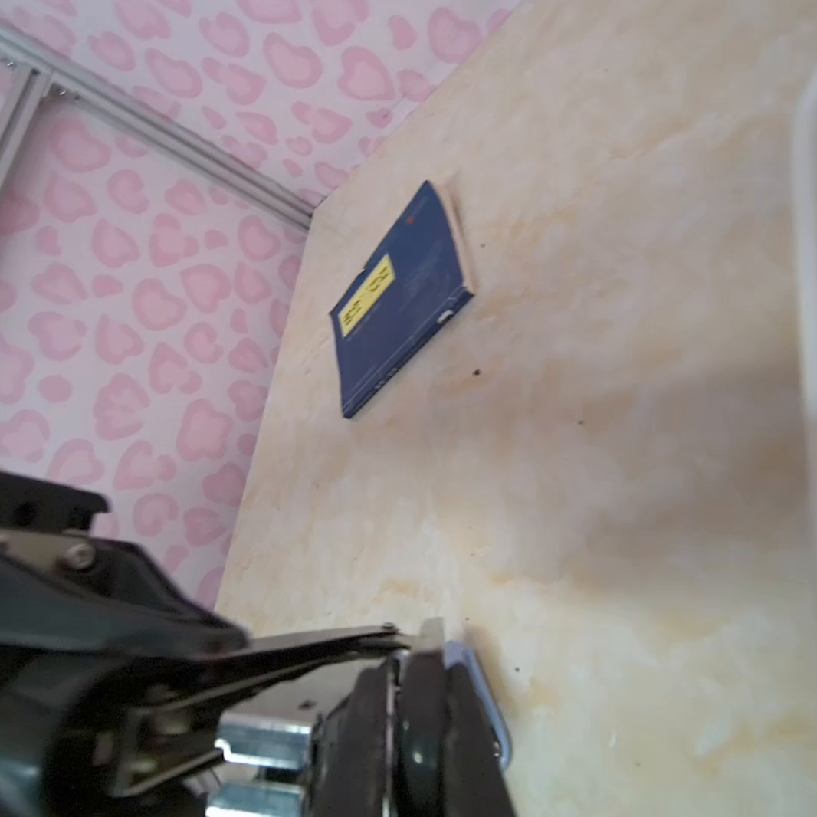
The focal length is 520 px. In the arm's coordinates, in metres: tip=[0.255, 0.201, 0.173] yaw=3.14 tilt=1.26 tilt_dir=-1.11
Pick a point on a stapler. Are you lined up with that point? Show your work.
Stapler: pixel (268, 743)
Going straight down, the gripper lands at: (788, 714)
Offset right in the picture ≈ -0.012 m
Offset up in the picture ≈ -0.007 m
Picture right, in the arm's axes = (cos(yaw), sin(yaw)) = (cos(3.14), sin(3.14)) = (-1.000, 0.002)
Picture up, in the arm's axes = (-sin(yaw), cos(yaw)) = (-0.002, -1.000)
Move = offset right * picture right + offset up * picture up = -0.012 * (-1.000, 0.002) + (-0.007) * (-0.002, -1.000) = (0.012, 0.007) m
New position = tip + move = (0.255, 0.201) + (0.012, 0.007) = (0.267, 0.208) m
Distance to move = sqrt(0.012^2 + 0.007^2) = 0.014 m
Lined up (within 0.02 m)? 0.014 < 0.02, so yes
